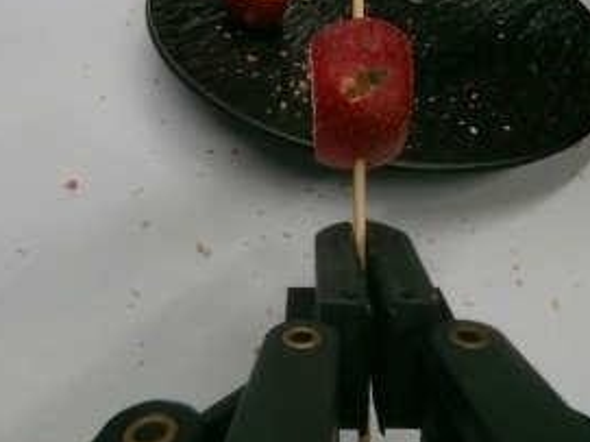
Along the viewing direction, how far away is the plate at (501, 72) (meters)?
0.212 m
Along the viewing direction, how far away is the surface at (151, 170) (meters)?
0.174 m
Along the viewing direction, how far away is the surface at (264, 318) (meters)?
0.140 m
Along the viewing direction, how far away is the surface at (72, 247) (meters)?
0.152 m
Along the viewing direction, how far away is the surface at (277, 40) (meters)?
0.215 m
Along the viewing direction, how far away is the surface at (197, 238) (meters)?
0.157 m
